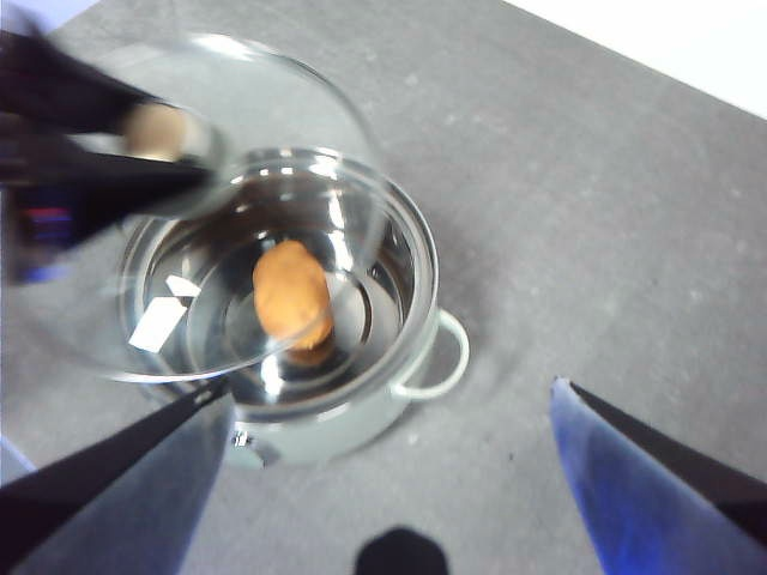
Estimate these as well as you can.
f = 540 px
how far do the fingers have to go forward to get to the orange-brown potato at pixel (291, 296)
27.7 cm ahead.
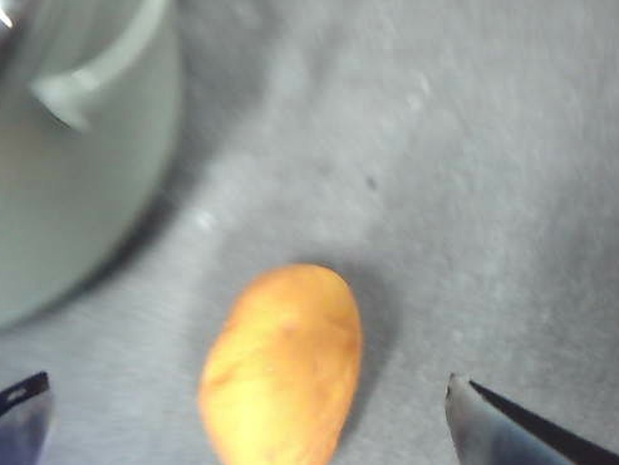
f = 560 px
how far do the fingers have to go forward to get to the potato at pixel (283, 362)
6.9 cm ahead.
